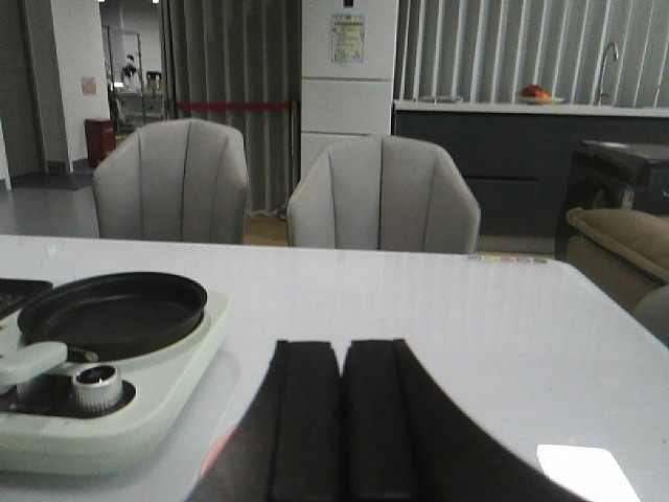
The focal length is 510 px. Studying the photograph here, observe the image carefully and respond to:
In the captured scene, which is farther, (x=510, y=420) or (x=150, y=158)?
(x=150, y=158)

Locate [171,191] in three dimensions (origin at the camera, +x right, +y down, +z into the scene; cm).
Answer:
(-52.1, -15.4, 168.8)

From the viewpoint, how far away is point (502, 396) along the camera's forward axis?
20.04 inches

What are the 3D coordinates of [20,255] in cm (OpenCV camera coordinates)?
(-51.5, 2.8, 86.1)

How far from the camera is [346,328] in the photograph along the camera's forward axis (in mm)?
641

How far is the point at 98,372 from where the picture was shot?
384 mm

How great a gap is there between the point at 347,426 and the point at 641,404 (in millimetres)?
525

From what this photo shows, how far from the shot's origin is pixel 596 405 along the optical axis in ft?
1.642

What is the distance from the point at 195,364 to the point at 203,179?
4.176ft

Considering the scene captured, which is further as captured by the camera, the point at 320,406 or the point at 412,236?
the point at 412,236

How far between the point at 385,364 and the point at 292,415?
0.026 metres

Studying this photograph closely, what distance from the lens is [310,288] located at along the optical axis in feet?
2.505

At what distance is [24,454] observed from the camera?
35.5 cm

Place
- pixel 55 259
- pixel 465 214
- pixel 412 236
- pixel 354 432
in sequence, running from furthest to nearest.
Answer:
pixel 412 236
pixel 465 214
pixel 55 259
pixel 354 432

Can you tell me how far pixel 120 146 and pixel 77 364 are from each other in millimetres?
1342

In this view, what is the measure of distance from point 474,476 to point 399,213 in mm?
1323

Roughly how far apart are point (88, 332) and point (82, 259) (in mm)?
400

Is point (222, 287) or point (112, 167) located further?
point (112, 167)

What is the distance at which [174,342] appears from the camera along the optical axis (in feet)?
1.514

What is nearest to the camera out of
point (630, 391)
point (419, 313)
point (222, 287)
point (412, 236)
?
point (630, 391)

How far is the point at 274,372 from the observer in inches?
4.03

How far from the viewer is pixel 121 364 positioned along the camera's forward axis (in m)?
0.431

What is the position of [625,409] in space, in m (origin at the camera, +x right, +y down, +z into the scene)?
(0.280, 0.162, 0.494)
